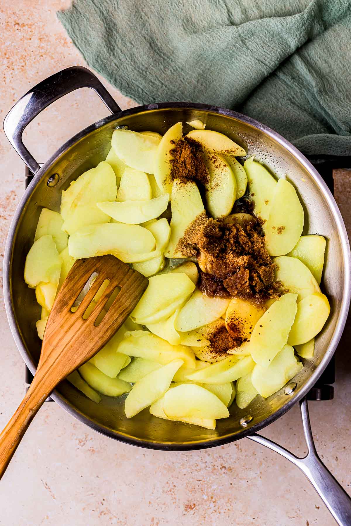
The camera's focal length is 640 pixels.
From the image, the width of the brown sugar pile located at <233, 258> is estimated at 75 millimeters.
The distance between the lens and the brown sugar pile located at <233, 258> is 556 millimeters.
